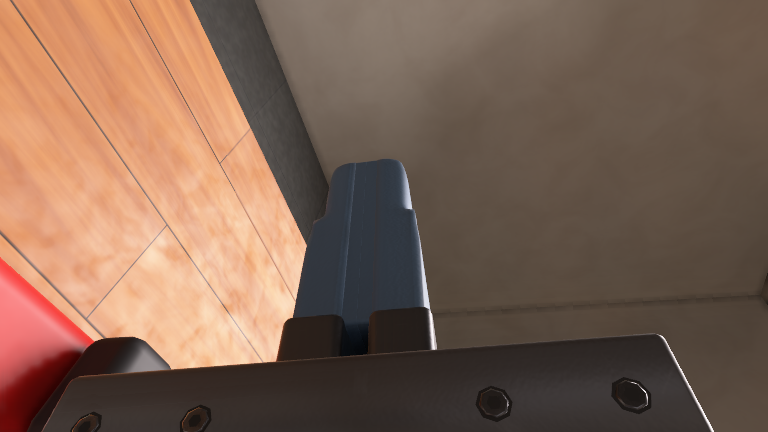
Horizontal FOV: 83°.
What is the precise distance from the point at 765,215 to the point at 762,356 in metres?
0.902

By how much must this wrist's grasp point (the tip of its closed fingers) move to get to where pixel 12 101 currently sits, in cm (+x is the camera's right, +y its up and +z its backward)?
(-28.6, 8.7, -20.4)

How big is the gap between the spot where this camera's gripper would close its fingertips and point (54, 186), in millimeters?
355

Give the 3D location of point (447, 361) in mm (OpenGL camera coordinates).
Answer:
(9, -22, -64)

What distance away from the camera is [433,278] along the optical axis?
3.482 m

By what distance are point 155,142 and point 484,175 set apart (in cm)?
253.8

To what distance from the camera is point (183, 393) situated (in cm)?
6.7

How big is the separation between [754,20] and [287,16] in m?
2.353

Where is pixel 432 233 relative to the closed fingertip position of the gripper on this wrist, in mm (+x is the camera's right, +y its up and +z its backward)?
(360, -131, -3067)

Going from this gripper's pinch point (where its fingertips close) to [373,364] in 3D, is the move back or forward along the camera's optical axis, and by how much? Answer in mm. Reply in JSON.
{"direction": "back", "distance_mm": 65}

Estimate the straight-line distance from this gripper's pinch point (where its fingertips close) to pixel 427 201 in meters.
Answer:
2.915

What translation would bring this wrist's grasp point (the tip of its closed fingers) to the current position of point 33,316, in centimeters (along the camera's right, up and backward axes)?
(-20.9, -6.2, -12.9)

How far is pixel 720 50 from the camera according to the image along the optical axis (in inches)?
86.27

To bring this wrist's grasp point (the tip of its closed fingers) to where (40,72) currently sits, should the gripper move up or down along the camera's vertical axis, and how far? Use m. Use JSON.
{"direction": "up", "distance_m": 0.118}

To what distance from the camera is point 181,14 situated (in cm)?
53.6

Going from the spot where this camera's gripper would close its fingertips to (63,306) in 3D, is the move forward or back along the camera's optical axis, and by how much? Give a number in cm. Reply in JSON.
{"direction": "forward", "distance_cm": 22.3}

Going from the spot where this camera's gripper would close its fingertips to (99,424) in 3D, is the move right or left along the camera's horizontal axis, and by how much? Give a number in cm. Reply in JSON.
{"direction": "left", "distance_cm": 4.1}

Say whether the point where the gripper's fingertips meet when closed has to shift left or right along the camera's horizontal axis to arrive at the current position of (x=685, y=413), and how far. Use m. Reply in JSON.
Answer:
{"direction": "right", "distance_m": 0.040}

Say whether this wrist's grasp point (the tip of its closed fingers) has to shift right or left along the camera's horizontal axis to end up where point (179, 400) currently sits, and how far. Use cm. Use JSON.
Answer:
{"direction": "left", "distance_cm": 3.0}

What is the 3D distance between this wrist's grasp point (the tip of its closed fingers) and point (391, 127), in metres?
2.649
